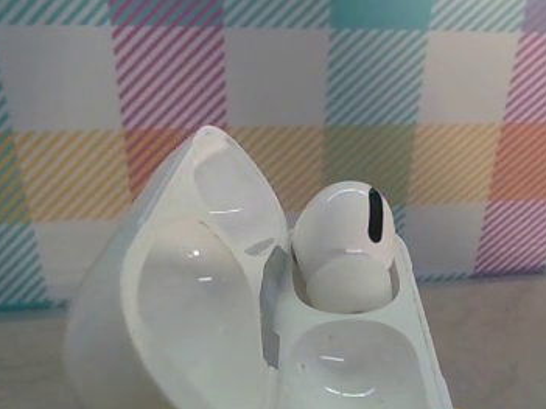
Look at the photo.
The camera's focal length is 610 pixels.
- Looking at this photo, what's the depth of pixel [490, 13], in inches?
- Its depth is about 20.5 in.
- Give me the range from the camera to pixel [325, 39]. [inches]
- 20.5 in, roughly.
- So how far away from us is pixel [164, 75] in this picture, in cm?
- The depth is 52.4 cm.
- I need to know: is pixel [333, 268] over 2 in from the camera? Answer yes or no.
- yes
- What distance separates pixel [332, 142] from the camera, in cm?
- About 56.6 cm from the camera.
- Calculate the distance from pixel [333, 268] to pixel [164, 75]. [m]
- My estimate is 0.466 m.
